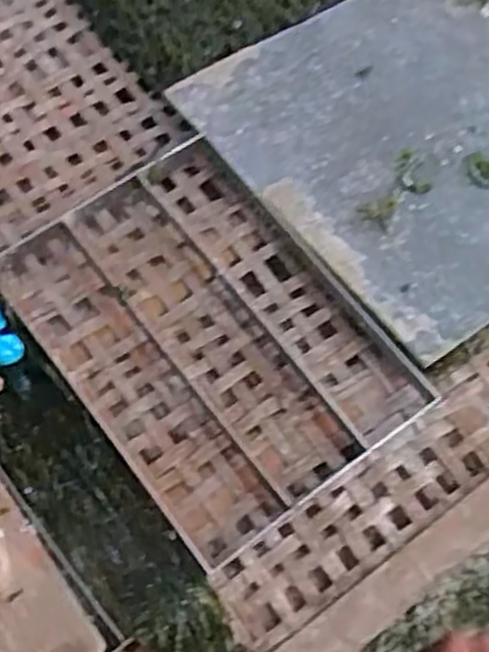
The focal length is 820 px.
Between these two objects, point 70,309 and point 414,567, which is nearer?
point 414,567

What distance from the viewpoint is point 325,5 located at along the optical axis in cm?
67.1

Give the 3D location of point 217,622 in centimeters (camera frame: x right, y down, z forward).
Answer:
(-1.5, 16.6, 45.2)

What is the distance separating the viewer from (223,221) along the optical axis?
0.585 m

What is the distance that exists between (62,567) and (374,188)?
1.069ft

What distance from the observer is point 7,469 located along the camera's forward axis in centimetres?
48.2

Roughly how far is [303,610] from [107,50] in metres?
0.445

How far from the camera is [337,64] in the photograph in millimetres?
635

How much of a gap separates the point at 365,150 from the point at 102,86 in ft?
0.688

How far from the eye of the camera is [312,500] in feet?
1.637

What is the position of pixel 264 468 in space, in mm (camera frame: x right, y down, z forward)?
(13, 89, 511)

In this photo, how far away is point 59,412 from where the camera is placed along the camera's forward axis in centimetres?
50.3

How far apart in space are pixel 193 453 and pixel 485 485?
18.5cm

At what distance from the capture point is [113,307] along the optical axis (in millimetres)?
549

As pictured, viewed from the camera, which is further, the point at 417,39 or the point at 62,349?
the point at 417,39

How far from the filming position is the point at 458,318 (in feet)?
1.758

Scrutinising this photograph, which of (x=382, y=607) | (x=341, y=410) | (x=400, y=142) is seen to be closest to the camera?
(x=382, y=607)

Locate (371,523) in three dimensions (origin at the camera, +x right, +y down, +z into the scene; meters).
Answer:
(0.078, 0.123, 0.506)

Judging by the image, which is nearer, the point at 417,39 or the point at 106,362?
the point at 106,362

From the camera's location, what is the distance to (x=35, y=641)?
433 mm

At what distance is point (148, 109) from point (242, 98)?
7.5 centimetres

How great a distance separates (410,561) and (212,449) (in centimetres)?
13.8

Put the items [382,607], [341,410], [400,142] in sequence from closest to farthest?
[382,607]
[341,410]
[400,142]
